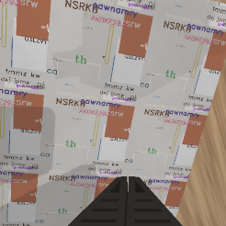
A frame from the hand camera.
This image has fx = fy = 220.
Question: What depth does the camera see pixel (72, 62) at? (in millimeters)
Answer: Approx. 135 mm

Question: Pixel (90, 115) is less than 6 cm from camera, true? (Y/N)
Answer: N

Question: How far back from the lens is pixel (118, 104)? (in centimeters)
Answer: Approx. 14.7 cm

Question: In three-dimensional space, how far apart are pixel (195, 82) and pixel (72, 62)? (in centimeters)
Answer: Approx. 8.3 cm

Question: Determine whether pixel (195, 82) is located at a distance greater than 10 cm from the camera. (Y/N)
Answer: Y

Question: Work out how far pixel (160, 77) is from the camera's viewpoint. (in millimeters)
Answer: Approx. 142 mm

